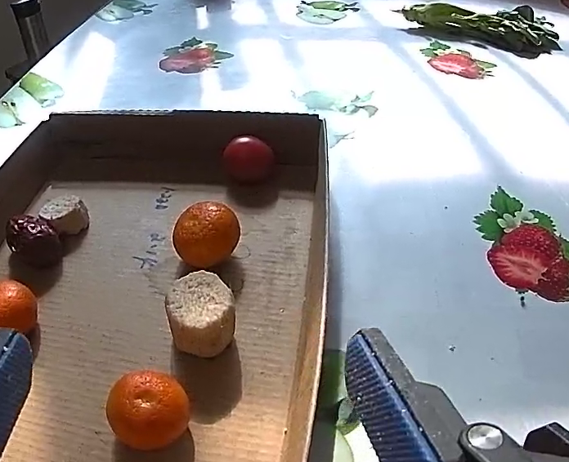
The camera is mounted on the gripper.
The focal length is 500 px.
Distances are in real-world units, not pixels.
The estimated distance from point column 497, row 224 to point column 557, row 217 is 48 millimeters.
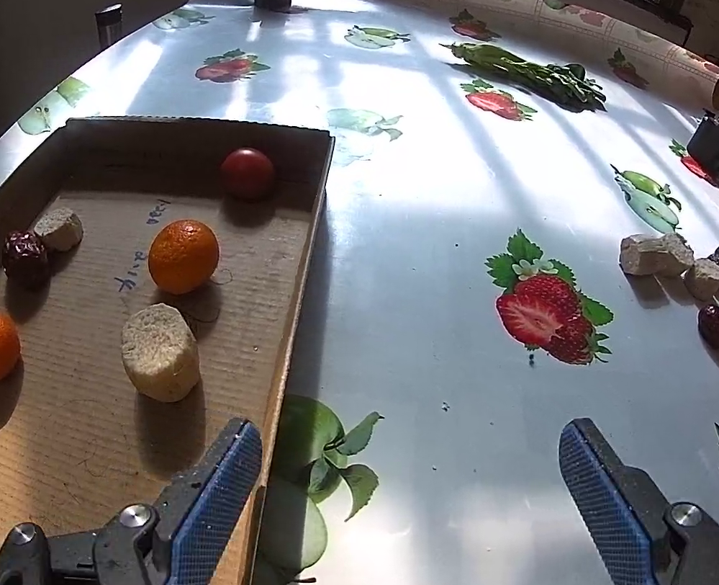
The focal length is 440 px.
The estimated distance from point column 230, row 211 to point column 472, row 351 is 155 millimeters.
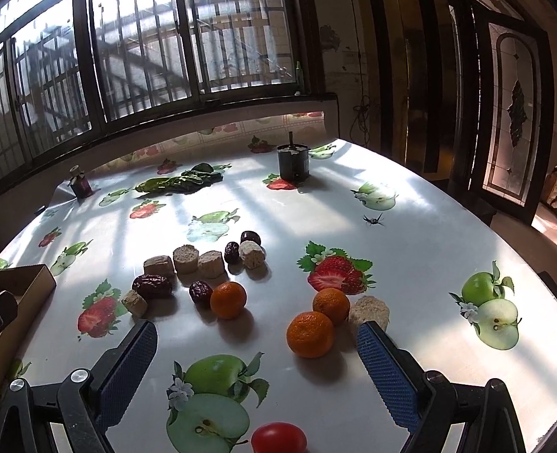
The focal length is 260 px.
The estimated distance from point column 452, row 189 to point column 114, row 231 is 1638 millimeters.
